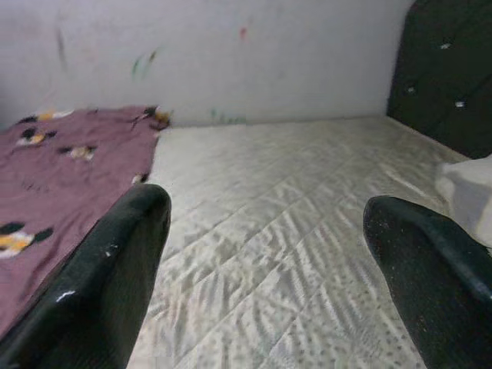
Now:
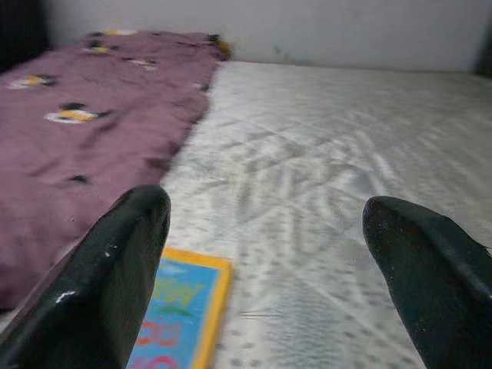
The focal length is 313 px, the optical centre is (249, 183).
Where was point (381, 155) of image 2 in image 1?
[304, 243]
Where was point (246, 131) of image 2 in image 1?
[184, 233]
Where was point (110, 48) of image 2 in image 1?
[46, 135]
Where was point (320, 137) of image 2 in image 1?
[251, 229]
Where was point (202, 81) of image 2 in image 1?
[141, 169]
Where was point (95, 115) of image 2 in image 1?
[34, 239]
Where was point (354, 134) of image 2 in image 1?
[281, 217]
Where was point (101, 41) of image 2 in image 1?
[37, 128]
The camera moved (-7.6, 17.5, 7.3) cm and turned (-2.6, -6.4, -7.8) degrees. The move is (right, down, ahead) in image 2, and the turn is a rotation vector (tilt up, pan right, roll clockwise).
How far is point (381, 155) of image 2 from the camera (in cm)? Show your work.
Match in image 1: (304, 243)
Lens distortion: small
Corrected for the turn = (304, 243) rotated by (2.6, 6.4, 7.8) degrees = (332, 239)
Shift in y = 239 − 155 = 84 px
Pixels from centre = 239 − 183 = 56 px
Depth = (focal length × move down − pixels from centre × move ahead) / shift = (313 × 17.5 − 56 × 7.3) / 84 = (5477.5 − 408.8) / 84 = 5068.7 / 84 = 60.3 cm
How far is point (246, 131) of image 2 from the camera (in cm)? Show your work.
Match in image 1: (184, 233)
Lens distortion: small
Corrected for the turn = (184, 233) rotated by (2.6, 6.4, 7.8) degrees = (215, 211)
Shift in y = 211 − 131 = 80 px
Pixels from centre = 211 − 183 = 28 px
Depth = (focal length × move down − pixels from centre × move ahead) / shift = (313 × 17.5 − 28 × 7.3) / 80 = (5477.5 − 204.4) / 80 = 5273.1 / 80 = 65.9 cm
